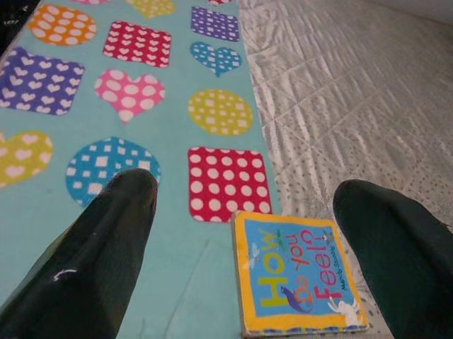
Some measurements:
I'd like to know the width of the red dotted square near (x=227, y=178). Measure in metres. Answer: 0.136 m.
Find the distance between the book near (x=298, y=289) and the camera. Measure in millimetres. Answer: 398 mm.
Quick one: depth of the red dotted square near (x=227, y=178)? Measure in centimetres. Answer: 48.7 cm.
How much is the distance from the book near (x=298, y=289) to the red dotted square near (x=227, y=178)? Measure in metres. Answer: 0.201 m.
